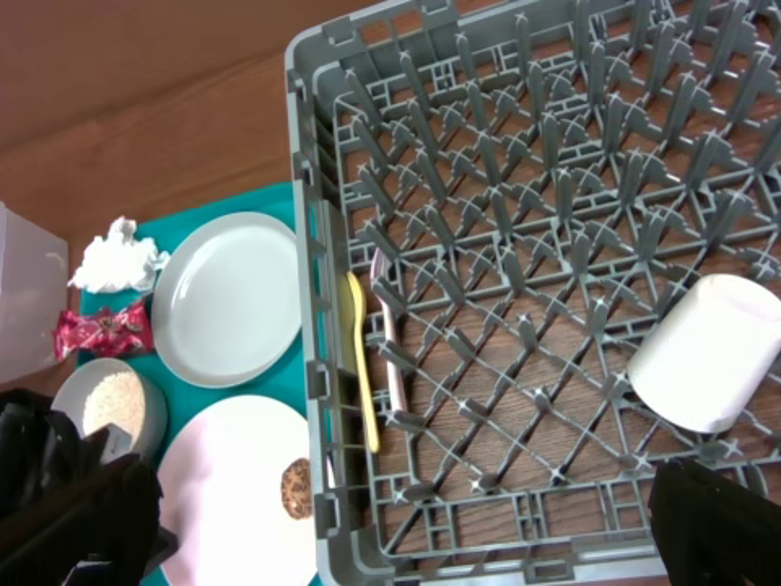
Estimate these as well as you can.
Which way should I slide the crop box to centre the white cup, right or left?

right

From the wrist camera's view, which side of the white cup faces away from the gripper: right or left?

right

